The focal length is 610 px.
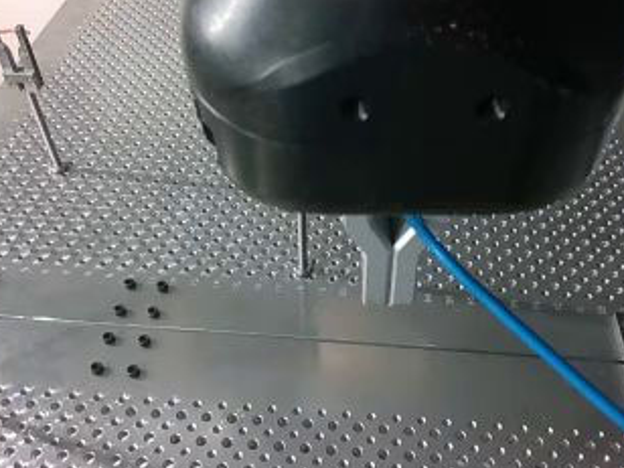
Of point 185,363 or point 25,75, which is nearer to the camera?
point 185,363

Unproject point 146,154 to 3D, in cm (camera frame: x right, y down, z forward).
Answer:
(-18.7, -9.0, 71.3)

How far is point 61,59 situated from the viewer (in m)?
0.848

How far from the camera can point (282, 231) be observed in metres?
0.628

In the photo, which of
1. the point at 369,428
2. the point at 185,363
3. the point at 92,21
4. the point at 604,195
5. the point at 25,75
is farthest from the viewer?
the point at 92,21

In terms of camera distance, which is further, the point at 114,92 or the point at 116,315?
the point at 114,92

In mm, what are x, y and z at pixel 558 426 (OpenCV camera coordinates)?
(195, 153, 479)

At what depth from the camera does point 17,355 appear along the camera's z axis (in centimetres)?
53.0

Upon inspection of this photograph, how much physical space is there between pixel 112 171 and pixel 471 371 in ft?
1.440

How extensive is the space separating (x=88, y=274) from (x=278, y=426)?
242mm

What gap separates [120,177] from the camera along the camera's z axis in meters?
0.687

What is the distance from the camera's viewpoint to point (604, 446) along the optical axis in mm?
467

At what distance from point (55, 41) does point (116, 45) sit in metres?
0.086

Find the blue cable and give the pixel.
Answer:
(513, 319)

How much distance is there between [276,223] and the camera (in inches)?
25.09

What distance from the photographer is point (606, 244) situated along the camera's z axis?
0.614 m

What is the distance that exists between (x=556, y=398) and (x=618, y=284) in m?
0.151

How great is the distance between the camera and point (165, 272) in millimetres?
592
